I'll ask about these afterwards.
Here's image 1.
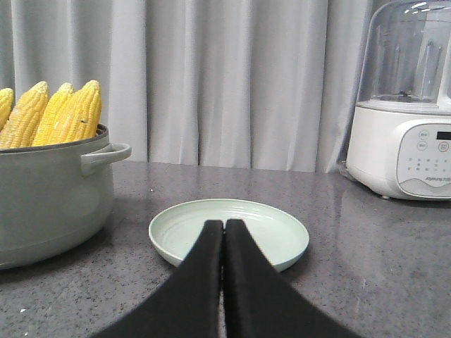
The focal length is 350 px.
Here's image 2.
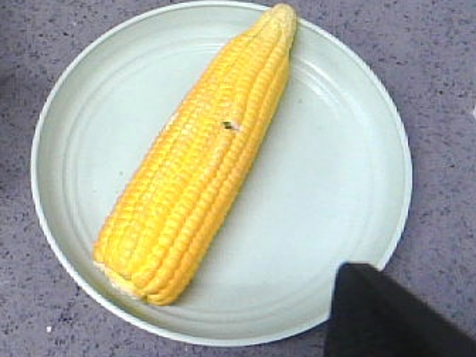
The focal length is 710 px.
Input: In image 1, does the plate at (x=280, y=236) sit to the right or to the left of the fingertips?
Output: right
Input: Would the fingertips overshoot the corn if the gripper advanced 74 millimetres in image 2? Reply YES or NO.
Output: NO
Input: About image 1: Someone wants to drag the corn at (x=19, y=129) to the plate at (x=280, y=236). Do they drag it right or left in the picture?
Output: right
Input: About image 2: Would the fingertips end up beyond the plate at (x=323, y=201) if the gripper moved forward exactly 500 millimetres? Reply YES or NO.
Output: YES
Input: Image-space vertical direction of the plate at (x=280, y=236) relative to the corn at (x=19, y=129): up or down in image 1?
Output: down
